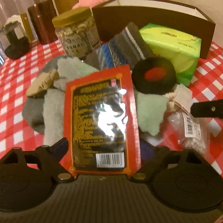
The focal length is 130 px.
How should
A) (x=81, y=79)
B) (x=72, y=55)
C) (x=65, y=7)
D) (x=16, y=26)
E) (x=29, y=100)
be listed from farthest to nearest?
(x=65, y=7), (x=16, y=26), (x=72, y=55), (x=29, y=100), (x=81, y=79)

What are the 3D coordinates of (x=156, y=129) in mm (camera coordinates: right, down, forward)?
(56, 22, 151)

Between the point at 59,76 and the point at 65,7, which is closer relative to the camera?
the point at 59,76

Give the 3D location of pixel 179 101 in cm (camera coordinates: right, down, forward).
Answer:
(9.7, -1.3, 16.4)

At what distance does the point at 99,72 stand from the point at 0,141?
0.263 meters

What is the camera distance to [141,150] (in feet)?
0.433

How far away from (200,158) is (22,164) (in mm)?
115

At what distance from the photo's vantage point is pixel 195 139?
0.139m

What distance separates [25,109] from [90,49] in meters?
0.196

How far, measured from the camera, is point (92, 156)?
157 millimetres

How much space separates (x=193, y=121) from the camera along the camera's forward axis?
15.5cm

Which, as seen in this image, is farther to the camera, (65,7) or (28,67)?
(65,7)

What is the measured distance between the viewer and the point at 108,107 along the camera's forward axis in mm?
166

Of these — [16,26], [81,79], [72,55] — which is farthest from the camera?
[16,26]

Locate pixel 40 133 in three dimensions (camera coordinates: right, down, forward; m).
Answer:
(-0.127, 0.041, 0.203)

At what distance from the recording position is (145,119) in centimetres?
15.3

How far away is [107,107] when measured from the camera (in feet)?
0.545

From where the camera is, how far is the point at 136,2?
0.385m

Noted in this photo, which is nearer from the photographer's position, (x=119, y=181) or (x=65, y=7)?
(x=119, y=181)

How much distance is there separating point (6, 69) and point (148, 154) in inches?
22.76

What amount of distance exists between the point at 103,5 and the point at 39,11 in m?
0.248

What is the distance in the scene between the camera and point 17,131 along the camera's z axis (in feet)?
0.692

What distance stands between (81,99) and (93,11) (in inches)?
11.20
